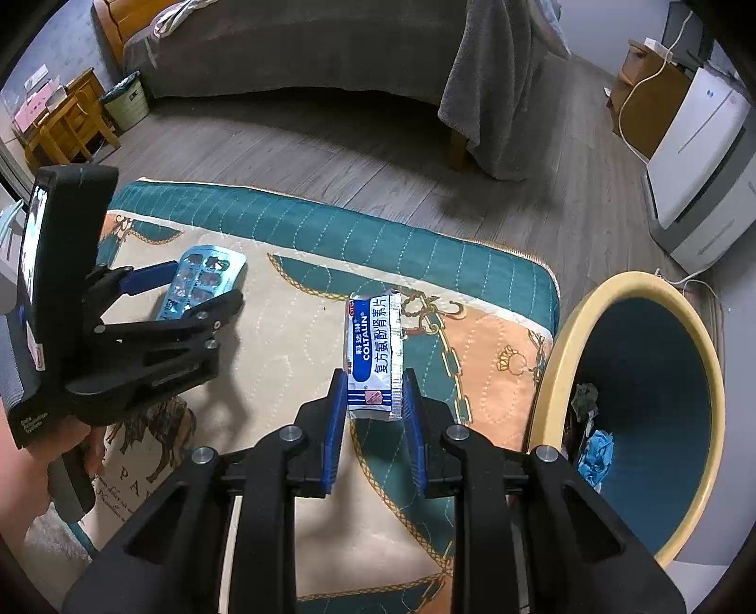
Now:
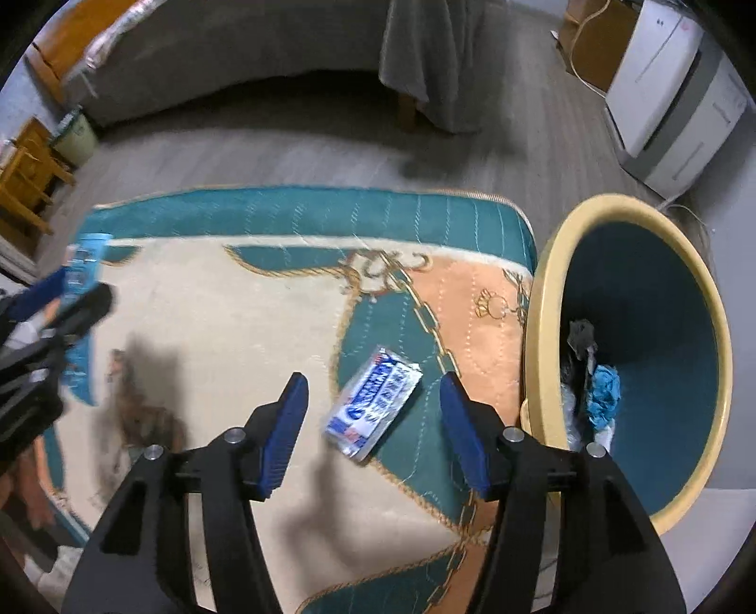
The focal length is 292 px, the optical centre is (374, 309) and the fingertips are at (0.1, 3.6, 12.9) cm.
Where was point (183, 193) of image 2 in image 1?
[230, 187]
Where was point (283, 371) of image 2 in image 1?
[306, 387]
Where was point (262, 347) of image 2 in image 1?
[289, 360]
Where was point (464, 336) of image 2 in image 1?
[482, 386]
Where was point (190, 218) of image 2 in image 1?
[237, 217]
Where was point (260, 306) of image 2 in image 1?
[294, 320]
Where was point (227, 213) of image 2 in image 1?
[275, 221]
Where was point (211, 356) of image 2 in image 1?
[237, 360]
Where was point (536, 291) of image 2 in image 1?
[555, 353]
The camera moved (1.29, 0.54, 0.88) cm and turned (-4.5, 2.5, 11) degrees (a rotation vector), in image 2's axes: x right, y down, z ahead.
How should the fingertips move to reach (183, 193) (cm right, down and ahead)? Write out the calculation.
Match in image 1: (230, 187)
Lens distortion: too large to triangulate
Estimated depth ≈ 20.8 cm
Right of the camera ≈ -17.5 cm
Down from the camera ≈ -10.5 cm
Offset = (right, down, depth) − fingertips = (-17.5, -10.5, 20.8) − (0.1, 3.6, 12.9) = (-17.6, -14.1, 7.9) cm
Would the fingertips close on that exact spot? no
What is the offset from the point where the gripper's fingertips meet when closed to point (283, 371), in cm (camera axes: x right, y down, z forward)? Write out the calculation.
Match in image 1: (306, 387)
Lens distortion: too large to triangulate
Estimated depth ≈ 16.0 cm
Right of the camera ≈ -5.3 cm
Down from the camera ≈ 3.6 cm
Offset = (right, down, depth) − fingertips = (-5.3, 3.6, 16.0) − (0.1, 3.6, 12.9) = (-5.4, 0.0, 3.1) cm
Would the fingertips close on that exact spot? no
